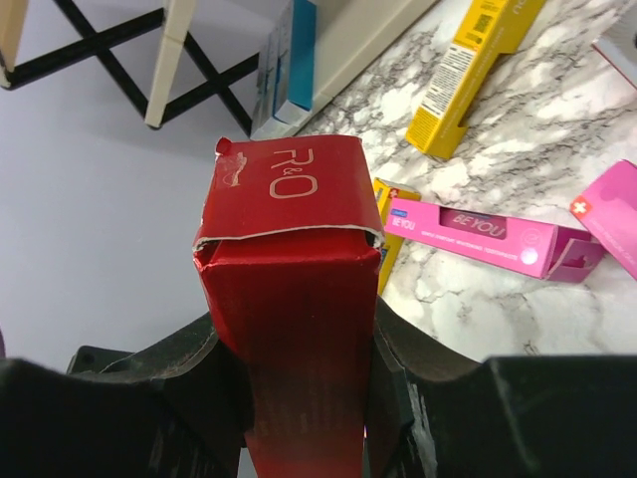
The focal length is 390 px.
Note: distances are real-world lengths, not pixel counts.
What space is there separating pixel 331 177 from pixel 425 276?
289 mm

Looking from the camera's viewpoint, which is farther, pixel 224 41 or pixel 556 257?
pixel 224 41

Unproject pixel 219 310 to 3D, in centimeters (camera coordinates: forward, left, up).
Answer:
(7.8, 2.0, -1.4)

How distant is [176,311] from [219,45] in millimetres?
558

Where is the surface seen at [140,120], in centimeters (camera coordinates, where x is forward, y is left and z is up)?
(75.6, 35.1, 23.4)

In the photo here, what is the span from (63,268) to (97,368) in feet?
1.762

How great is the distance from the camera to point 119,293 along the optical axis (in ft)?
2.381

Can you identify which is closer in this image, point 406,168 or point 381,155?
point 406,168

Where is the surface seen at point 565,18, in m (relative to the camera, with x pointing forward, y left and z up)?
(0.268, -0.170, 0.154)

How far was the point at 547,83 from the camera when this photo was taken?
27.4 cm

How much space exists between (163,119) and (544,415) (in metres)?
0.718

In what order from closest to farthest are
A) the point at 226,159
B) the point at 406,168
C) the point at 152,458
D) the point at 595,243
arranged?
the point at 152,458 < the point at 226,159 < the point at 595,243 < the point at 406,168

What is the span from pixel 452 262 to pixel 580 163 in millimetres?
120

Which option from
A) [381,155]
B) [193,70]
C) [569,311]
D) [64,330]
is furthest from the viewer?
[193,70]

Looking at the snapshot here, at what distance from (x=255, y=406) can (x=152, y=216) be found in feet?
2.413

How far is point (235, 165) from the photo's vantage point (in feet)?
0.314

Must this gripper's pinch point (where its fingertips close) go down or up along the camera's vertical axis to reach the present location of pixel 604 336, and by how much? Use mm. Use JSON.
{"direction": "down", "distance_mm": 35}

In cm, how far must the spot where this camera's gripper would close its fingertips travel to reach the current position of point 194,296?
69.3

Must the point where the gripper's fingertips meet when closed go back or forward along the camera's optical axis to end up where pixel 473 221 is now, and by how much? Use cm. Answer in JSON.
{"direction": "forward", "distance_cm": 13.5}

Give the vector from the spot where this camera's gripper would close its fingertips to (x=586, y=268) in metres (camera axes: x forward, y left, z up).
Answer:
(0.080, -0.164, 0.004)

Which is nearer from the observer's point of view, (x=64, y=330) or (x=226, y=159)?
(x=226, y=159)

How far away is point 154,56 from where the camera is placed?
2.531 ft

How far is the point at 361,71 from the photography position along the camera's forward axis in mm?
504

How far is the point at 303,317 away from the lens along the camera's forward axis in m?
0.079

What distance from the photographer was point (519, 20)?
28.4 cm

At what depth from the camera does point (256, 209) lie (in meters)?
0.080

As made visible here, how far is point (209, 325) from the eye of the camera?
101mm
